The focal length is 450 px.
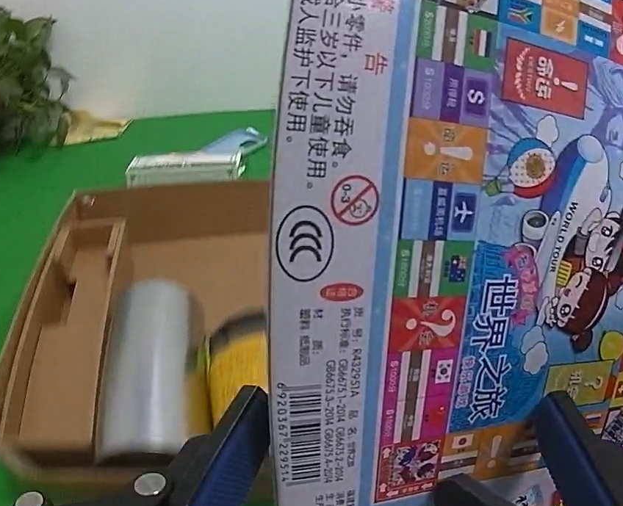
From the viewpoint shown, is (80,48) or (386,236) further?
(80,48)

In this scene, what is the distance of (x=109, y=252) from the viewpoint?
1.347ft

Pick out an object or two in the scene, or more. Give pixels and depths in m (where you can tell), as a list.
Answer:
- yellow-labelled jar (236, 374)
- open cardboard box (56, 278): 0.398 m
- silver can (148, 366): 0.289 m
- small flat pack (184, 164): 0.653 m

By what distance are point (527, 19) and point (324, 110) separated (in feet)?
0.184

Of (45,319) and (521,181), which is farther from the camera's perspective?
(45,319)

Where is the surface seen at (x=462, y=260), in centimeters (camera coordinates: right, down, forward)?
(3.5, 0.2, 10.1)

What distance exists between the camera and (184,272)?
490 millimetres

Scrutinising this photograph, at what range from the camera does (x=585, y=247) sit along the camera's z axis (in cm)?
10.6

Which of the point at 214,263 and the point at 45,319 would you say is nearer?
the point at 45,319

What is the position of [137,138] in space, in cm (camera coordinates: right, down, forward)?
(-36.0, -22.9, 85.6)

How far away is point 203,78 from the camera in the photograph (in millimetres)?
933

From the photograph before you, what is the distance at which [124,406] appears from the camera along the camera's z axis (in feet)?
0.852

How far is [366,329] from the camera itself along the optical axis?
0.329ft

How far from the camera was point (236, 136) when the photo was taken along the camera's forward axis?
2.703 feet

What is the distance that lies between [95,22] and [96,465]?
35.84 inches

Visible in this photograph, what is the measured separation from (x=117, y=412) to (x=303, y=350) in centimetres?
21.4

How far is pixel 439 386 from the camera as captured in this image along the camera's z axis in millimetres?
107

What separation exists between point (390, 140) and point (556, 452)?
0.277 ft
